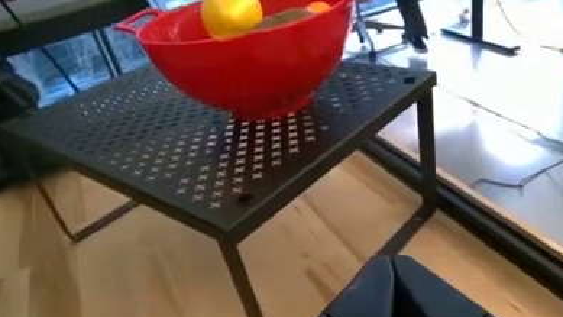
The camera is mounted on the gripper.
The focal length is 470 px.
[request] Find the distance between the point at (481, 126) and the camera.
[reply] ~218.4 cm
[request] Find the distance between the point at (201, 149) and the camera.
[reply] ~32.8 cm
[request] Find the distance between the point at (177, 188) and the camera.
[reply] ~28.9 cm
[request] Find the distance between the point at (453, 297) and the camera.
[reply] ~7.6 cm
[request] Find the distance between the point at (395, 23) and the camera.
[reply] ~363.6 cm
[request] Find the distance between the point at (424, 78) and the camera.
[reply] ~35.4 cm
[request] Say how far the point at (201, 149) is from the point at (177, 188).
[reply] ~4.6 cm
